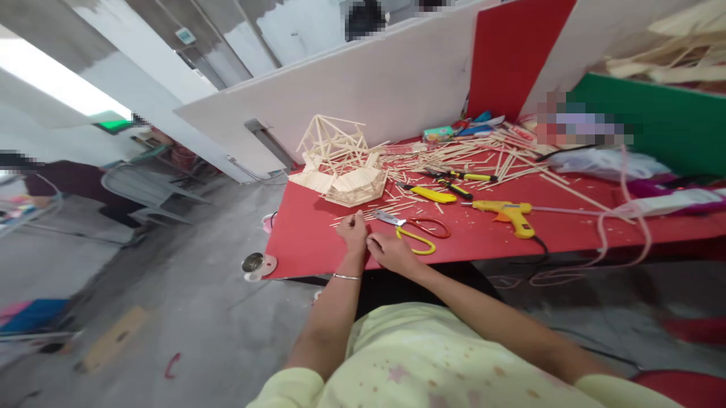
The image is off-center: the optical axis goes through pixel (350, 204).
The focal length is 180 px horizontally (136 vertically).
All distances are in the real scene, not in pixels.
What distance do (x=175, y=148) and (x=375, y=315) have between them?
12.198 feet

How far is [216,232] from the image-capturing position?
5.844ft

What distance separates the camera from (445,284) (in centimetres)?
31.7

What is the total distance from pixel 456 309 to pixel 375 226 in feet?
0.862

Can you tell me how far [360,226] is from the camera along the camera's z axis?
404mm

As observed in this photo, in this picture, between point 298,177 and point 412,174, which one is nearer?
point 298,177

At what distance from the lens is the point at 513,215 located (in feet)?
1.254

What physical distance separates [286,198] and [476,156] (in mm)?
655

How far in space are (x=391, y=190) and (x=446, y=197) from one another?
0.156 m

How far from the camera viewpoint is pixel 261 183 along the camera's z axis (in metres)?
2.391

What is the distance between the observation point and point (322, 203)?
612 millimetres

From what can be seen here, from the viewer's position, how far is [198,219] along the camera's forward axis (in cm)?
204.6

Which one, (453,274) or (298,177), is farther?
(453,274)

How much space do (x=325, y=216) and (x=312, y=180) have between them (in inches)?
6.76

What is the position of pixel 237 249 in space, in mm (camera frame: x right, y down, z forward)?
(-939, 498, 1478)

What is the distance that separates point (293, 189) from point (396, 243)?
471 mm

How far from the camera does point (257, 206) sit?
1.914m

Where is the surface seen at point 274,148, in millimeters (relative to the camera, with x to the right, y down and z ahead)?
(-304, -296, 707)

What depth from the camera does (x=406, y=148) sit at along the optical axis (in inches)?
25.78

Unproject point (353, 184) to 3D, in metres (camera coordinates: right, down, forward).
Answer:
(0.006, -0.061, 0.419)
